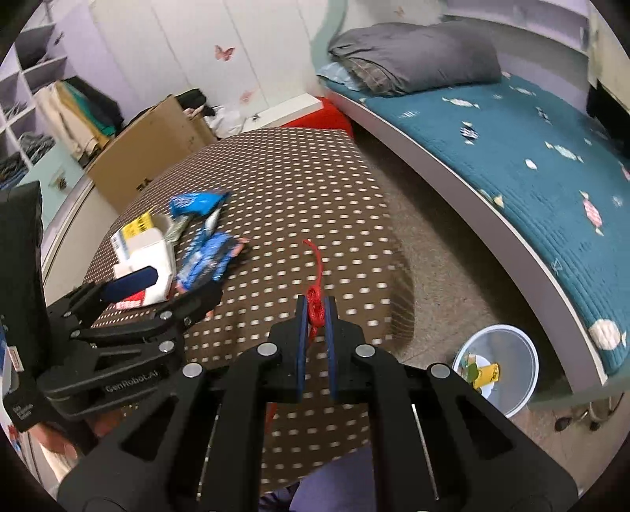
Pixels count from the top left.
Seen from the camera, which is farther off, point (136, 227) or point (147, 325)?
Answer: point (136, 227)
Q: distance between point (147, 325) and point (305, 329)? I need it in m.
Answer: 0.075 m
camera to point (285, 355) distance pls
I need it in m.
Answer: 0.081 m
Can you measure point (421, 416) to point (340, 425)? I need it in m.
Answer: 0.075 m
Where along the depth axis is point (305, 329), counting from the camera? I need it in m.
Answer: 0.094 m
